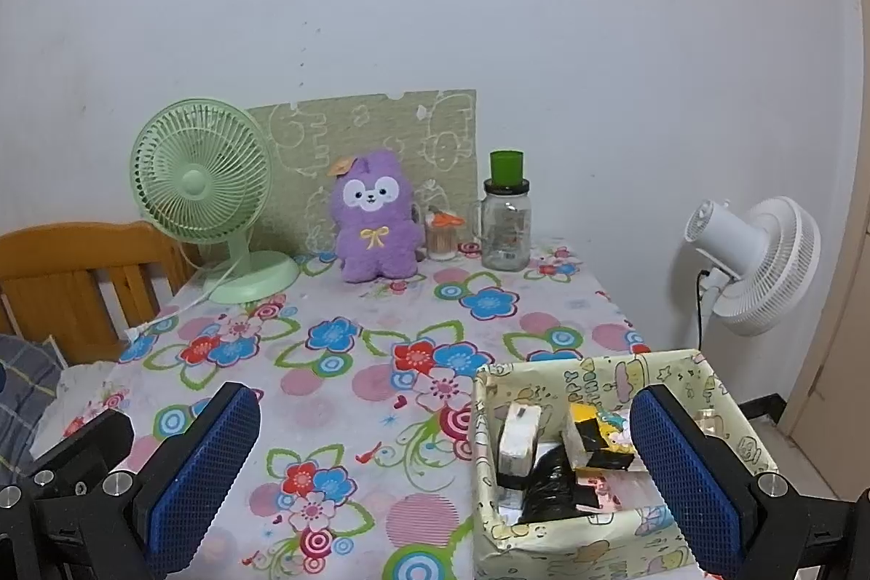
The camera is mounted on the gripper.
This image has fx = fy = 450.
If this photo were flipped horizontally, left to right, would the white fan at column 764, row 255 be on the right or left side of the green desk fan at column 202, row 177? left
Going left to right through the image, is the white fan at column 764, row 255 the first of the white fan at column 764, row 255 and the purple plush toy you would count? no
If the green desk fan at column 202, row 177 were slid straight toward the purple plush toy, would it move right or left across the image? right
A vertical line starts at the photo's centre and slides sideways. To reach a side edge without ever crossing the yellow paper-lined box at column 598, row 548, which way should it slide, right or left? left
